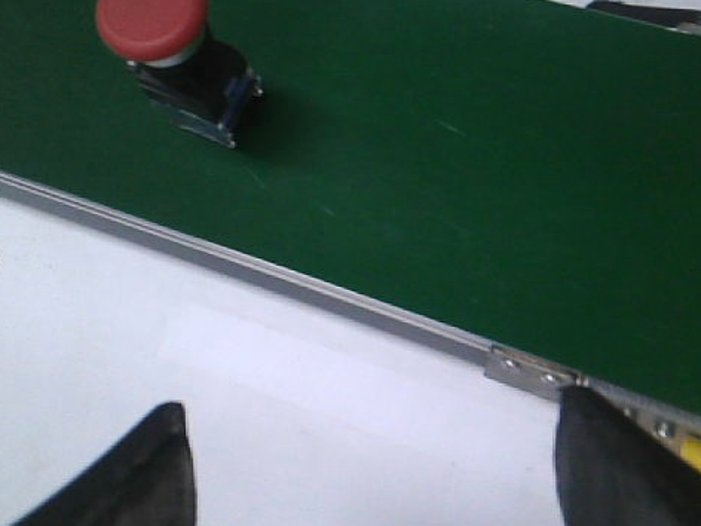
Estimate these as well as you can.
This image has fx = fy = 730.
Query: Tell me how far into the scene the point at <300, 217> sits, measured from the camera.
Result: 11.8 inches
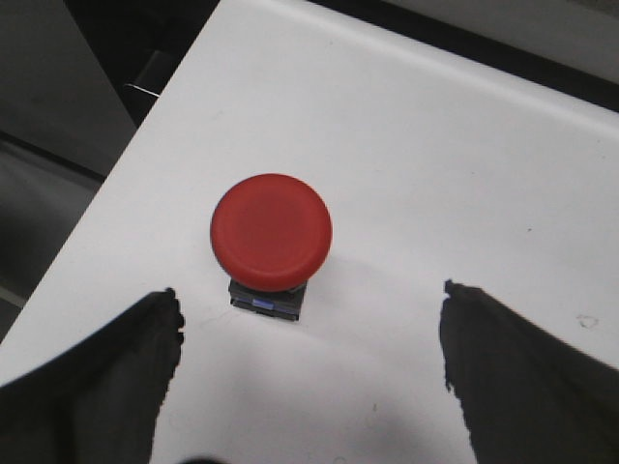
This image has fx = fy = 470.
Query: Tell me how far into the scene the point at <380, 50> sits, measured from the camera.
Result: 10.5 inches
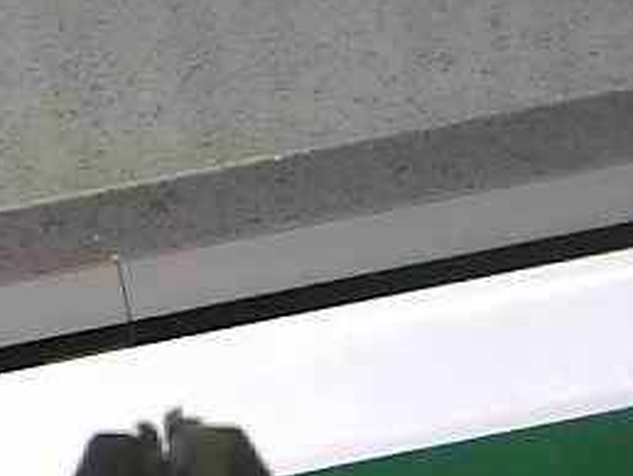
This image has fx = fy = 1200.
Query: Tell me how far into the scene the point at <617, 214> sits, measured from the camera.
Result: 24.6 inches
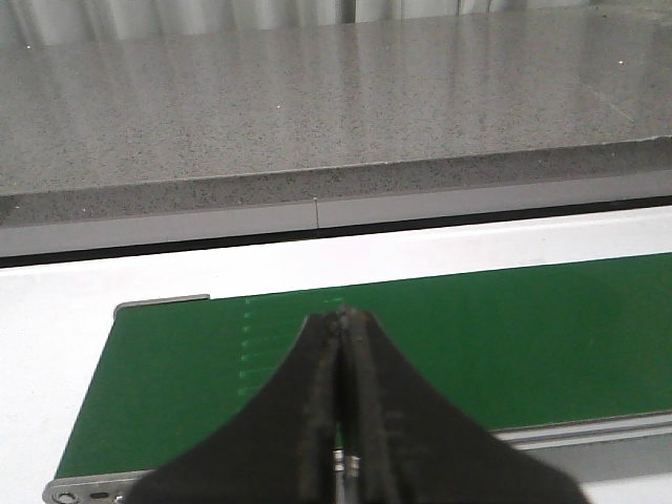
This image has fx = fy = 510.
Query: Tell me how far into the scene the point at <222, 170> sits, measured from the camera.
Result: 22.4 inches
